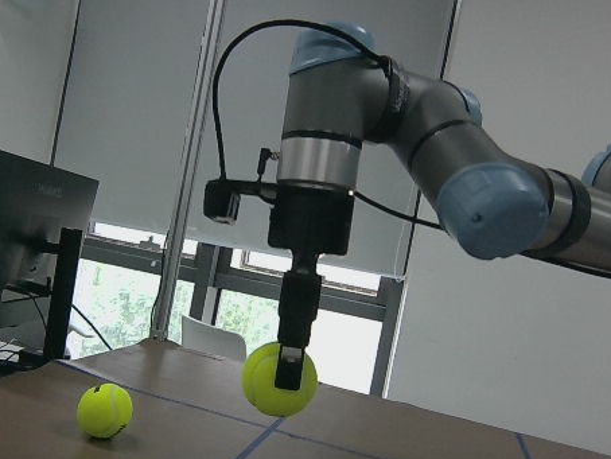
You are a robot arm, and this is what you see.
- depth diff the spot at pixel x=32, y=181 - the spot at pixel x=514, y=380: -1.22 meters
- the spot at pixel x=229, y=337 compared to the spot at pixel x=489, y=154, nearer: the spot at pixel x=489, y=154
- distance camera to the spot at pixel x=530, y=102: 2.41 meters
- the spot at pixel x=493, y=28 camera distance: 2.46 meters
